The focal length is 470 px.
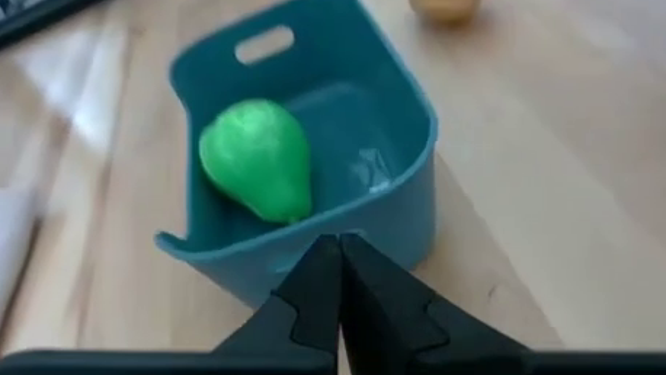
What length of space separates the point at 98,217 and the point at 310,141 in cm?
13.5

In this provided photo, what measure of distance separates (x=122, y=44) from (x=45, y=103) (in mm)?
92

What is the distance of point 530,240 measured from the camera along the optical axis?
0.602 feet

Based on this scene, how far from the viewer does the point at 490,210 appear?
7.77 inches

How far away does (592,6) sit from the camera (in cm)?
26.2

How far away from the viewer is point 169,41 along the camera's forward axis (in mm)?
406

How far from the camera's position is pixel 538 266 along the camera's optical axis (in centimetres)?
17.6

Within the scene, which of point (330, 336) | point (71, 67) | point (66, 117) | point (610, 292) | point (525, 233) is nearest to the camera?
point (330, 336)

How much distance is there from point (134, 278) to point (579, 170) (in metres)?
0.21

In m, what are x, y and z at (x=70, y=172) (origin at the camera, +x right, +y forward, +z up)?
(-0.183, 0.312, 0.011)

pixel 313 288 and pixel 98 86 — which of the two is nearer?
pixel 313 288

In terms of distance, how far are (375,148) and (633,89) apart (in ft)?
0.38

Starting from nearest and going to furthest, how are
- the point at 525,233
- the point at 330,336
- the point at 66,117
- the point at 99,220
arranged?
the point at 330,336
the point at 525,233
the point at 99,220
the point at 66,117

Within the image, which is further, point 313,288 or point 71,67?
point 71,67

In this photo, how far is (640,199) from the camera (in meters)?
0.18

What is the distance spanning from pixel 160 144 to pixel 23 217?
9.2 cm

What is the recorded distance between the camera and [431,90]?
0.26 metres

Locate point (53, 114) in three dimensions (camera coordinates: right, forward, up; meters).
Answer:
(-0.241, 0.383, 0.063)

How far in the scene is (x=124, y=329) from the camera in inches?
8.26

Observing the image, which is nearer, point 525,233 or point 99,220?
point 525,233

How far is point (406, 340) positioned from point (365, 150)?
0.591ft

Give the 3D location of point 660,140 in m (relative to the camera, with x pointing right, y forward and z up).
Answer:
(0.128, 0.196, 0.019)

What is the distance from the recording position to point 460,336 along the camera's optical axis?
6.3cm
